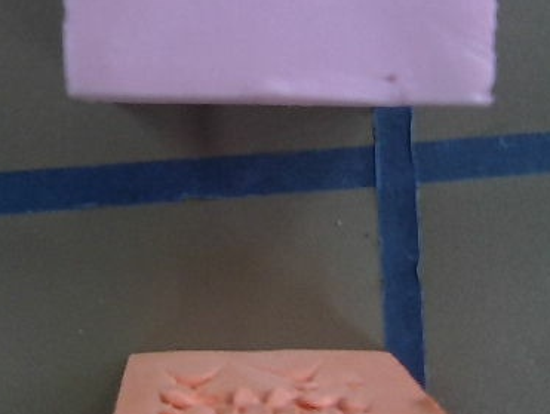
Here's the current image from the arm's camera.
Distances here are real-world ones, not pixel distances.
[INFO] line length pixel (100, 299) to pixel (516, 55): 112 mm.
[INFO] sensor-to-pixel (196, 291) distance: 161 mm.
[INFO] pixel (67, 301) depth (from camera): 157 mm.
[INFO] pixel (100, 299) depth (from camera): 158 mm.
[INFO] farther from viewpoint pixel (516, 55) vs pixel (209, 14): Pixel (516, 55).
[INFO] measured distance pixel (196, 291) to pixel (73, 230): 32 mm.
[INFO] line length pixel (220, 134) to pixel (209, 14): 62 mm.
